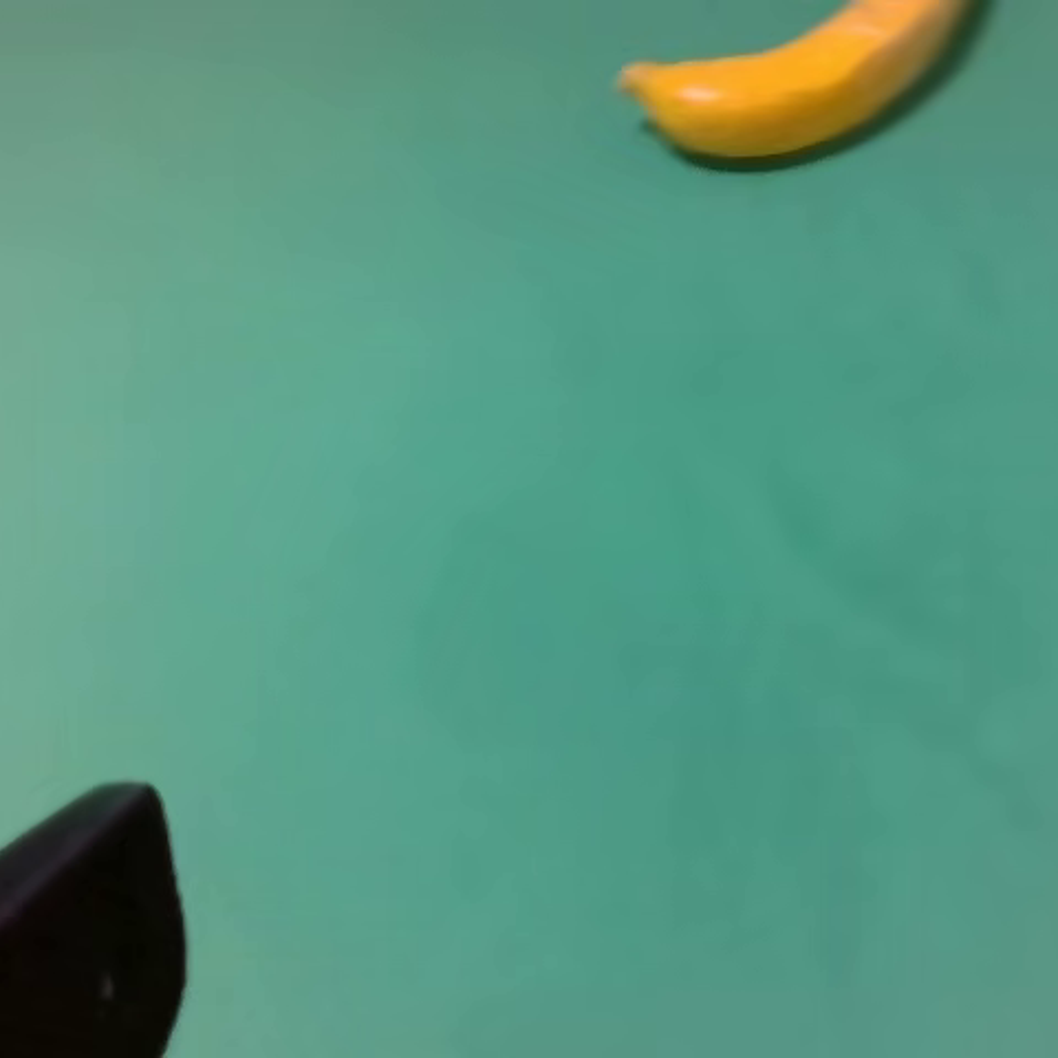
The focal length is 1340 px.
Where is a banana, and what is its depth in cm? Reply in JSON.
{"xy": [792, 98], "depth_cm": 48.4}
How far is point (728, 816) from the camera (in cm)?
37.0
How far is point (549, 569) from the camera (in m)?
0.416
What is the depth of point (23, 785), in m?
0.385
